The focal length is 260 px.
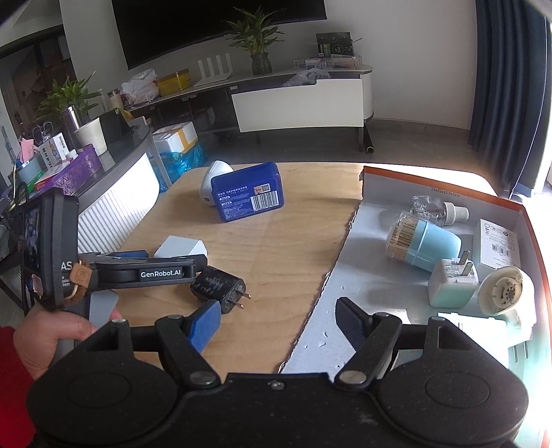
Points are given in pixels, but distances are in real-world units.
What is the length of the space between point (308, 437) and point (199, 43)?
1.830 m

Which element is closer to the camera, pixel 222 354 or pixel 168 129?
pixel 222 354

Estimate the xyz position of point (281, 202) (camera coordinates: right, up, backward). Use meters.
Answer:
(0.006, 0.054, -0.348)

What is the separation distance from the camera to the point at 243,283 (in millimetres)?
251

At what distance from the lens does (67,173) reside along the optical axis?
15.49 inches

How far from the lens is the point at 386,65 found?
3.738 feet

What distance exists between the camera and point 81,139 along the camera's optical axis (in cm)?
53.7

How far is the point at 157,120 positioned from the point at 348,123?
1.137 metres

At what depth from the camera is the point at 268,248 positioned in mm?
300

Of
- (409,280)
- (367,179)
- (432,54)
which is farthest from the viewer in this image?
(432,54)

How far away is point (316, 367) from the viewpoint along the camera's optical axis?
18.9 centimetres

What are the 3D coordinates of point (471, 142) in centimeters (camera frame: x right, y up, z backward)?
(118.3, 61.0, -115.1)

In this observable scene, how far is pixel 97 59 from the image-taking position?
128.7 cm

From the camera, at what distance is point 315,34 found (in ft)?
3.612

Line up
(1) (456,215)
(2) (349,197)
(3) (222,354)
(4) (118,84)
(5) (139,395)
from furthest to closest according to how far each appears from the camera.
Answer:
1. (4) (118,84)
2. (2) (349,197)
3. (1) (456,215)
4. (3) (222,354)
5. (5) (139,395)

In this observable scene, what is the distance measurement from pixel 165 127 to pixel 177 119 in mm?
92

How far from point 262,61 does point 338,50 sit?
1.412 feet

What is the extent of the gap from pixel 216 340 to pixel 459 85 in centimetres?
176.2

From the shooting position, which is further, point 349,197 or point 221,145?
point 221,145

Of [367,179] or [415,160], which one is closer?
[367,179]

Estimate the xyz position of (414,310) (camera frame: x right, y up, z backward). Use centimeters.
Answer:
(12.5, -6.3, -20.7)

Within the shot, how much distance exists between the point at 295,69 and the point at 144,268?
134.3 cm

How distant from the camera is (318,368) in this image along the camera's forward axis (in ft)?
0.618
